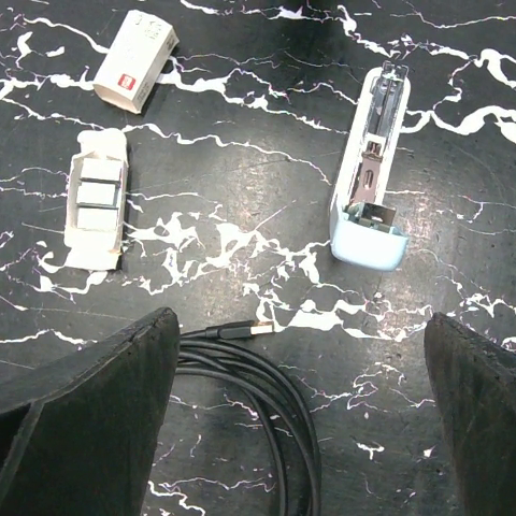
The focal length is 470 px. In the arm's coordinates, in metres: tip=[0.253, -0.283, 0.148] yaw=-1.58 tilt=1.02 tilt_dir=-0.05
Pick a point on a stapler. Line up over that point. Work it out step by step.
Stapler: at (368, 239)
Spot straight below the gripper: (285, 322)
Offset right in the picture: about 0.027 m
Offset up in the picture: about 0.030 m
Picture right, in the arm's axes = (cos(yaw), sin(yaw)) = (cos(-1.58), sin(-1.58)) = (-0.009, -1.000)
Picture up, in the arm's axes = (-sin(yaw), cos(yaw)) = (1.000, -0.009)
Move = offset right * picture right + offset up * picture up = 0.027 * (-0.009, -1.000) + 0.030 * (1.000, -0.009) = (0.030, -0.027) m
Target = tip + move = (0.253, -0.283) + (0.030, -0.027) = (0.283, -0.310) m
Length of the move = sqrt(0.030^2 + (-0.027)^2) = 0.040 m
Lined up before the move (within 0.02 m)? 0.040 >= 0.02, so no
